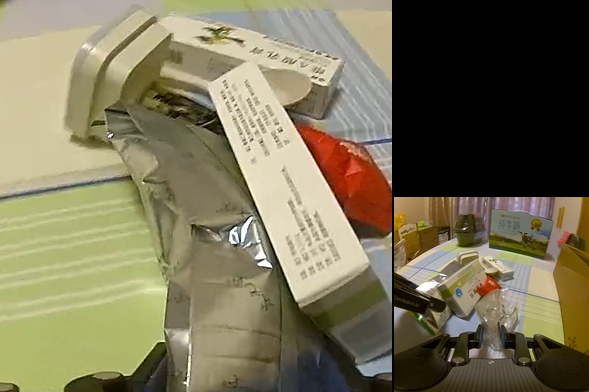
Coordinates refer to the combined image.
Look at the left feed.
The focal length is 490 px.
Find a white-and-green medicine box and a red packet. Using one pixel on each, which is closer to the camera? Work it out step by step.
White-and-green medicine box: at (299, 188), depth ≈ 15.8 cm
Red packet: at (349, 181), depth ≈ 22.4 cm
Compare the depths: 15.8 < 22.4
Answer: white-and-green medicine box
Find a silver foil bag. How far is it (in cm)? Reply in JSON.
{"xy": [240, 292], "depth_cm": 13.7}
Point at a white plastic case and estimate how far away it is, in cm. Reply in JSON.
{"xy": [115, 75], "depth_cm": 21.7}
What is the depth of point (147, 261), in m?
0.215
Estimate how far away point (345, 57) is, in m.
0.346
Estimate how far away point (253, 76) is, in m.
0.202
